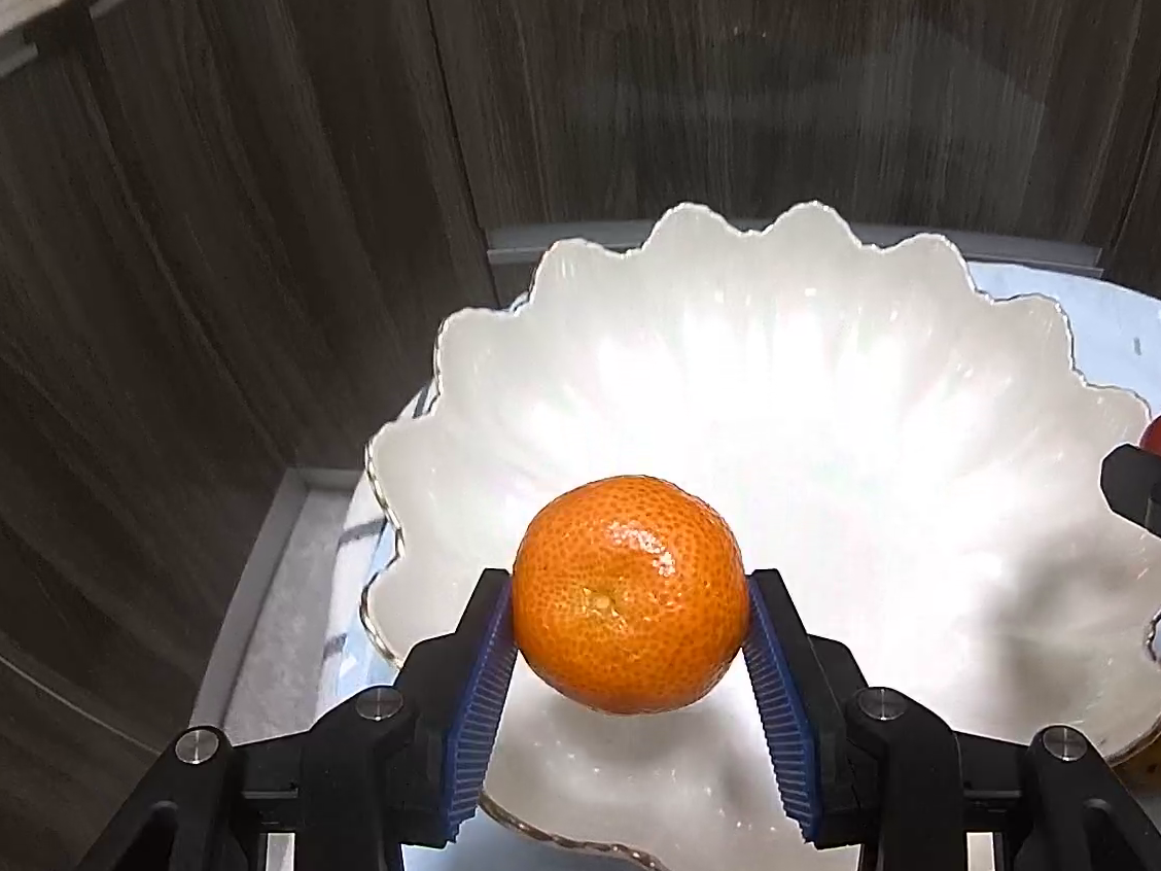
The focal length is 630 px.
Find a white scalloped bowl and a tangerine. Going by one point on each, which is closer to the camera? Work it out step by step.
White scalloped bowl: pixel (895, 437), depth ≈ 26.6 cm
Tangerine: pixel (627, 581), depth ≈ 10.0 cm
Compare the depths: 10.0 < 26.6
Closer to the camera: tangerine
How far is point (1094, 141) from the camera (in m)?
0.382
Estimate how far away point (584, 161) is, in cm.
46.3
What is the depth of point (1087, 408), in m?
0.207
